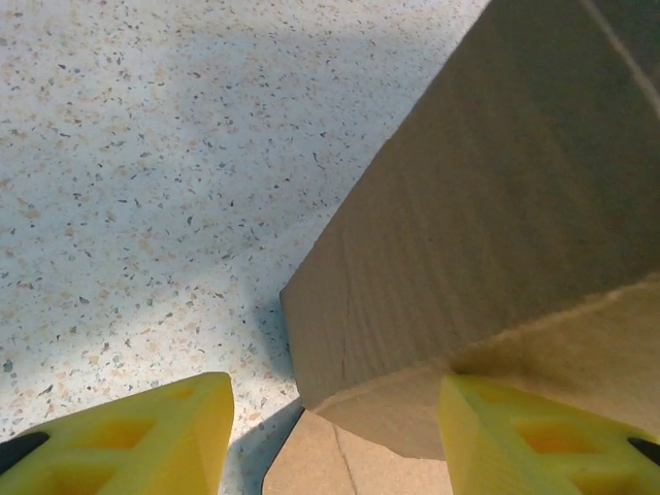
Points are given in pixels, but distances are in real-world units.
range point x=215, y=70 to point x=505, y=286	22.2 centimetres.
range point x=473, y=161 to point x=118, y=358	16.0 centimetres.
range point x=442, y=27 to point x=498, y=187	34.1 centimetres.
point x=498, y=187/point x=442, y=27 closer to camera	Point x=498, y=187.
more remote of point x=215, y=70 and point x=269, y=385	Point x=215, y=70.
